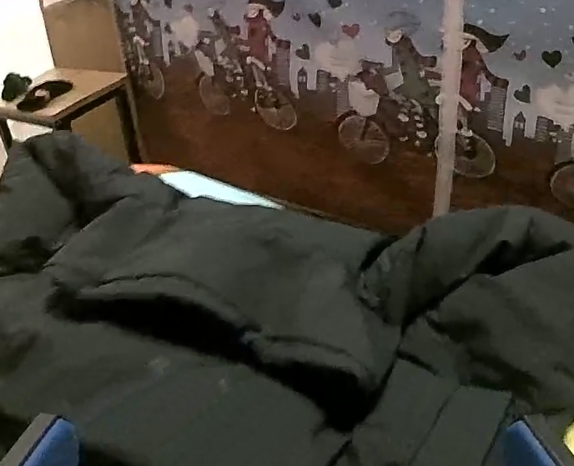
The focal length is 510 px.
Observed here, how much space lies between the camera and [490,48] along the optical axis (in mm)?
679

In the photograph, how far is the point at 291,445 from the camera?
0.873ft

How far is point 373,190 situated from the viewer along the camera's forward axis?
0.942 metres

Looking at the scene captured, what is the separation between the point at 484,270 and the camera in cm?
33.0

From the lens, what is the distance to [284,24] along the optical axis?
836mm

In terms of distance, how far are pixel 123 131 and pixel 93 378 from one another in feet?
3.393

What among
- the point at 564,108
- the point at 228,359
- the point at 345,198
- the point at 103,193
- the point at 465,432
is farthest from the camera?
the point at 345,198

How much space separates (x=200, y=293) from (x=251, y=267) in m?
0.041

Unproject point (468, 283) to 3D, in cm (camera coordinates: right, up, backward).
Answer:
(12.2, -3.3, -32.9)

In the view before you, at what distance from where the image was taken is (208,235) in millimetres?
355

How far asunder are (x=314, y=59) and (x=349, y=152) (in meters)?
0.182

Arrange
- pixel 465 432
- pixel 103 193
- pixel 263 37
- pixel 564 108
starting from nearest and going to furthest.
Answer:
pixel 465 432, pixel 103 193, pixel 564 108, pixel 263 37

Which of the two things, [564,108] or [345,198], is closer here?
[564,108]

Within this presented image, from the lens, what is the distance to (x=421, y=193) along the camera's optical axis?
34.99 inches

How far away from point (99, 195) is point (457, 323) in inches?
11.33

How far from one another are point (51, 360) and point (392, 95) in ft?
2.205

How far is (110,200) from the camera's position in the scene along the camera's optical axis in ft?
1.279

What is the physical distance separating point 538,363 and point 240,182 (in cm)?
90.6

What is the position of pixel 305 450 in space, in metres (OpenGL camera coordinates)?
(0.010, -0.119, -0.264)

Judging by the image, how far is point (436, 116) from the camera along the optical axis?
0.787m

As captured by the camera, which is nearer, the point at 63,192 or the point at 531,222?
the point at 531,222

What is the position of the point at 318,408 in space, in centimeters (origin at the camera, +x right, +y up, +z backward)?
(1.8, -10.3, -28.9)

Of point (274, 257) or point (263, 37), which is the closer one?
point (274, 257)
